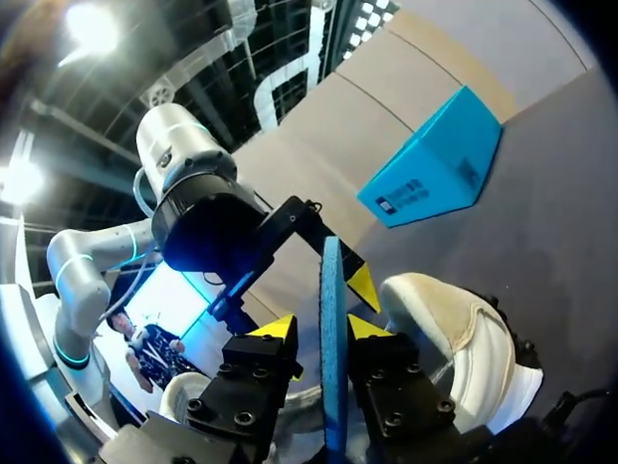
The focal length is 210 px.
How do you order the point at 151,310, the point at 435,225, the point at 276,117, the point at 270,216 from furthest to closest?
1. the point at 276,117
2. the point at 151,310
3. the point at 435,225
4. the point at 270,216

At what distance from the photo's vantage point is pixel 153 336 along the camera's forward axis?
108.2cm

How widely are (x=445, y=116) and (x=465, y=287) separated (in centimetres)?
29.1

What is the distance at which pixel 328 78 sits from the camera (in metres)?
1.64

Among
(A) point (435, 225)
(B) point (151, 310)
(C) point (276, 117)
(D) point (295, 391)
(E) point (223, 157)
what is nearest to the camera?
(E) point (223, 157)

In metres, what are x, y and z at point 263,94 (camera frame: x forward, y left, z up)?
(4.744, 1.302, 3.765)

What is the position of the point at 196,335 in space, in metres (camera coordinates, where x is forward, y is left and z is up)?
(1.592, 1.074, -0.950)

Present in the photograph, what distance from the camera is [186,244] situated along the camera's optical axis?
11.2 cm

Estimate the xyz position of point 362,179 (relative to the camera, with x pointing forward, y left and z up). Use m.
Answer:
(1.798, -0.477, 0.472)

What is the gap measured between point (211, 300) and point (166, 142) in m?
1.91

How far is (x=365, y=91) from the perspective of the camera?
5.268ft

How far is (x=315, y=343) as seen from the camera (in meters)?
0.40

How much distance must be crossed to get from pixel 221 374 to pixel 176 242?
78mm

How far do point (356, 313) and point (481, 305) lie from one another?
12.79 inches

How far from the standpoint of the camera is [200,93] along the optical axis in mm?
3951

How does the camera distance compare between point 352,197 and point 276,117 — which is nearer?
point 352,197

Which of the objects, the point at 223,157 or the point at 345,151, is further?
the point at 345,151

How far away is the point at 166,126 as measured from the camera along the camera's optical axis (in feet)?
0.59

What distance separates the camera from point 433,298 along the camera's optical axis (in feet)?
0.23

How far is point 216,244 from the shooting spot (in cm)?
13.7

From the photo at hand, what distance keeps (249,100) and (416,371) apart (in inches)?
246.78

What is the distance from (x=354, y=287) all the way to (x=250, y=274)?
0.09 meters

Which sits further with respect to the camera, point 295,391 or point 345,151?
point 345,151
